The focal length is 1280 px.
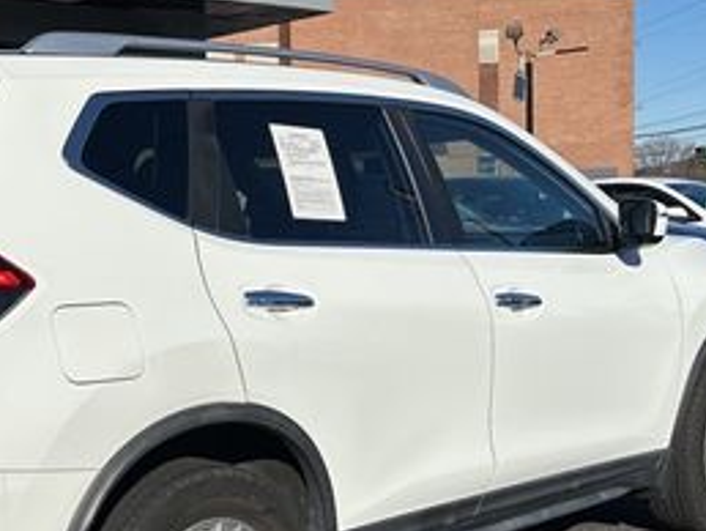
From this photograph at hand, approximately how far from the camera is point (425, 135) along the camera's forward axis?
4203 mm

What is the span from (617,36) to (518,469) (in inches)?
1811

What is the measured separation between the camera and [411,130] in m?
4.15

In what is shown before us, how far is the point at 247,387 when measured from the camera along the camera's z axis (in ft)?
10.7

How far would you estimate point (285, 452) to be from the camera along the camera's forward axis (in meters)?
3.46

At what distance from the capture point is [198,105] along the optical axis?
3.46 metres

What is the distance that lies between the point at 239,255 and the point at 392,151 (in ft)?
2.90

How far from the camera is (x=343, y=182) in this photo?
3819 millimetres

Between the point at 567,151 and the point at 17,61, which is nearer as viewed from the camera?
the point at 17,61

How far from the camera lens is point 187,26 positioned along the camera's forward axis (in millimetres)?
11510

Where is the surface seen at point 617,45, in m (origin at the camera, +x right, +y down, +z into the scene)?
(9.30, -7.83, 48.52)

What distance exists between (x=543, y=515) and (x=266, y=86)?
179 cm

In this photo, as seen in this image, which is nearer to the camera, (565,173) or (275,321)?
(275,321)

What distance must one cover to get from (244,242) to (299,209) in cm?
29

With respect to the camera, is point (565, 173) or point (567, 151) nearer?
point (565, 173)

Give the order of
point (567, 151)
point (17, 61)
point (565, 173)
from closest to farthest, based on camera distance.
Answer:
point (17, 61) → point (565, 173) → point (567, 151)

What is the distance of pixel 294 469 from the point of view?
11.5 feet

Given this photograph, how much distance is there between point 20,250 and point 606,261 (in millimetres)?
2558

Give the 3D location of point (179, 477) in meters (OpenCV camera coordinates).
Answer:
(-0.43, 0.53, 3.13)

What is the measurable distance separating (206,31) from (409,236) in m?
8.46

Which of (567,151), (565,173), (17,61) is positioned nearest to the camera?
(17,61)

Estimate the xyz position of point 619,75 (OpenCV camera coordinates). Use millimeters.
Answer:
(9370, -6726, 48249)

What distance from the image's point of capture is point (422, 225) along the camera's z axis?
4.03 meters
